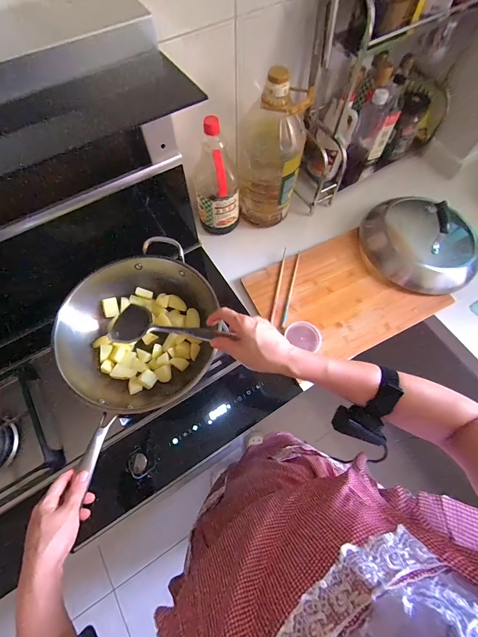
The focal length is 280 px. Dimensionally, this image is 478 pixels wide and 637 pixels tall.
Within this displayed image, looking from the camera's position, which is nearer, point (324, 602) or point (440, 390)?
point (324, 602)

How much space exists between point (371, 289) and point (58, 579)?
2.549ft

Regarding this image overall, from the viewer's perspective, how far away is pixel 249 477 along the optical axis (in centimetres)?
46.9

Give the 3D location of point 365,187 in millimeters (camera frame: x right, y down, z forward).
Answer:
(473, -488, 1049)

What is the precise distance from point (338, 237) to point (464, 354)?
431 millimetres

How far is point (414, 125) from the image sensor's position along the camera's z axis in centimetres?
75.9

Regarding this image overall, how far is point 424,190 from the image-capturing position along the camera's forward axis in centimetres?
90.2

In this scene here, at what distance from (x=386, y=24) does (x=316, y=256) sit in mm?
476

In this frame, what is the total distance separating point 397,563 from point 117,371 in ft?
1.781

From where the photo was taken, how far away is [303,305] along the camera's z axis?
71.5cm

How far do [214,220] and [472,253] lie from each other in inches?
26.33

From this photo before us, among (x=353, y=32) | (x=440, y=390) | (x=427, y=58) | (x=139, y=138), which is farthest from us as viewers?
(x=427, y=58)

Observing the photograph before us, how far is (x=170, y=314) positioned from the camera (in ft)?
2.129

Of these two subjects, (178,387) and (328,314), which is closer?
(178,387)

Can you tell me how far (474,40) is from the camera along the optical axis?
706 millimetres

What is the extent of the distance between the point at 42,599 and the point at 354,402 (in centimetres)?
44.0

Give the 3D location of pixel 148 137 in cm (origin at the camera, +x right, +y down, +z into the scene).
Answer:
(-16.1, -32.2, 49.9)

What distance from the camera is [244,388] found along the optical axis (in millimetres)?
649

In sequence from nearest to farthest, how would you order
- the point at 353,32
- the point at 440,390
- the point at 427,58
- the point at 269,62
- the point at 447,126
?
the point at 440,390, the point at 353,32, the point at 269,62, the point at 427,58, the point at 447,126

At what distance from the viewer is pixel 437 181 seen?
86.8 centimetres

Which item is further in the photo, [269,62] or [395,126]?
[395,126]

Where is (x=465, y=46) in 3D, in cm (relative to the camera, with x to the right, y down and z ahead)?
(58.8, -70.9, 73.0)

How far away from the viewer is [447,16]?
2.014 ft
